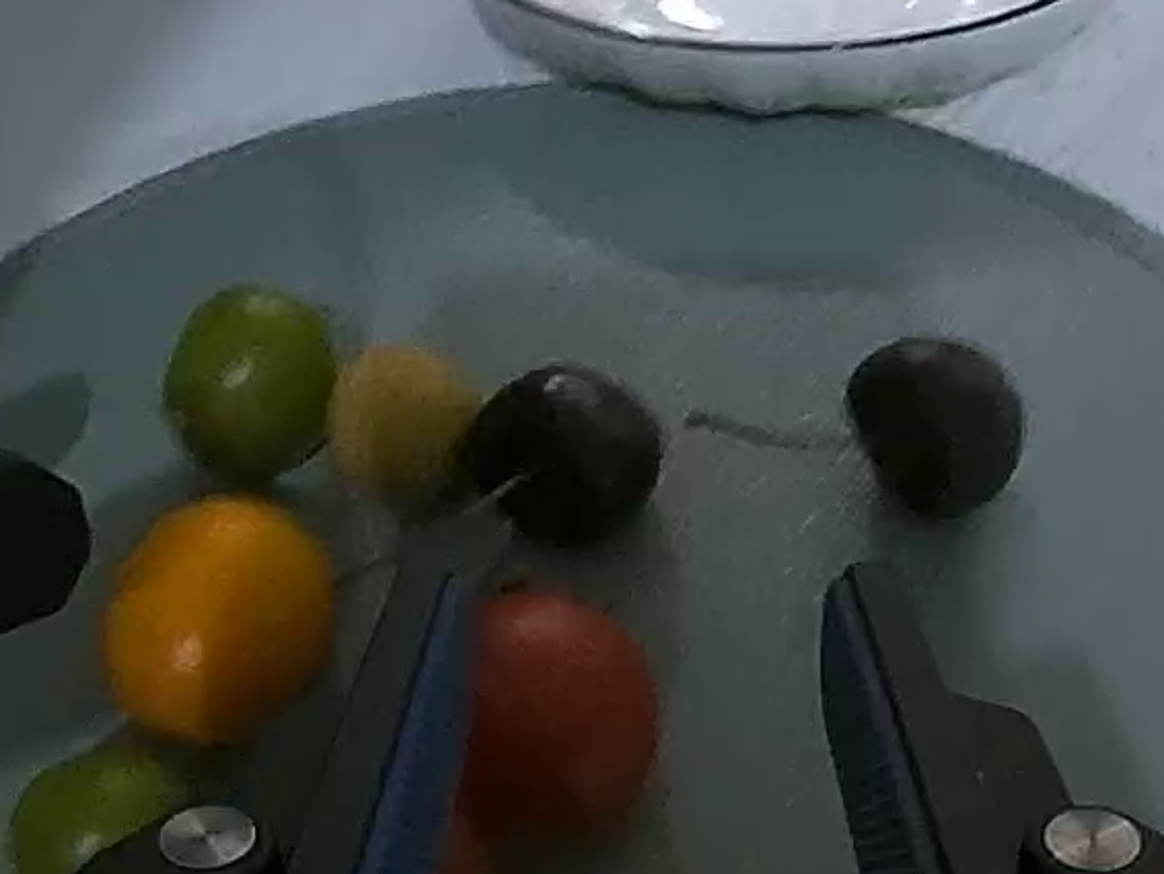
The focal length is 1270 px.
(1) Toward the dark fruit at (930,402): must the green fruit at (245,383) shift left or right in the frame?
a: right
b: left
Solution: a: right
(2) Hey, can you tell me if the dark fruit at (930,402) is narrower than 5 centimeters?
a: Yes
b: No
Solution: a: Yes
